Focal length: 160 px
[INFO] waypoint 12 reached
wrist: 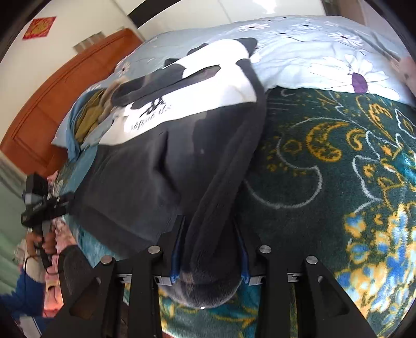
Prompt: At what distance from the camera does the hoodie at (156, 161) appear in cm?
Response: 17.0

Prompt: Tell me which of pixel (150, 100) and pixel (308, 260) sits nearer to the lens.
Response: pixel (308, 260)

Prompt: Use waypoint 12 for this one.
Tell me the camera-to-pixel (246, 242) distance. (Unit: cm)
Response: 8.4

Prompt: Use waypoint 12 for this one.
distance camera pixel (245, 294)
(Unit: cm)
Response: 8.8

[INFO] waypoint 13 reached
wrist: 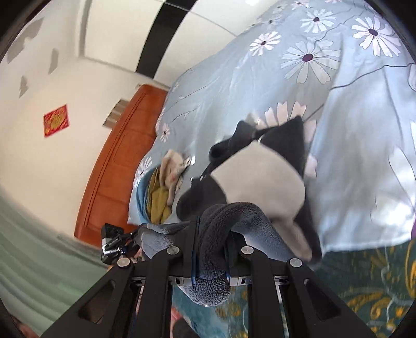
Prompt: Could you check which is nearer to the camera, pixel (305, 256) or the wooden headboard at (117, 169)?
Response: pixel (305, 256)

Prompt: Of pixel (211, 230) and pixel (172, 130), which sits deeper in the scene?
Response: pixel (172, 130)

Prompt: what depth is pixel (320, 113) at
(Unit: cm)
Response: 20.1

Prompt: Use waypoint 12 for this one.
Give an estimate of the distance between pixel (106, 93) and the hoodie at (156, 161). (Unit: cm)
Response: 78.0

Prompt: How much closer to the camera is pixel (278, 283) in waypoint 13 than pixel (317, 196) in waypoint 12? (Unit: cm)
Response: 3.6

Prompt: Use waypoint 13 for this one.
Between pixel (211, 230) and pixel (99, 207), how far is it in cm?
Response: 128.9

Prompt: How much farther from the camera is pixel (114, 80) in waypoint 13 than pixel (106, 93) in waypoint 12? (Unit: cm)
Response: 82.4

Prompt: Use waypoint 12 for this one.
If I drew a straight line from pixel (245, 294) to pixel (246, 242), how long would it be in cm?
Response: 4.5

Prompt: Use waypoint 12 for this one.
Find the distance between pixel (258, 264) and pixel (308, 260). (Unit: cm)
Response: 2.7

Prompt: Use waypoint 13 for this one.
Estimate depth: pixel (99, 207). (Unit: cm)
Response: 104.4

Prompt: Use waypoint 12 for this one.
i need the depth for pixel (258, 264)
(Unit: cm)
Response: 6.8

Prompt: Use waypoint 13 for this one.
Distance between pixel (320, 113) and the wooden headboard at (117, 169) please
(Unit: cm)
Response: 134.6

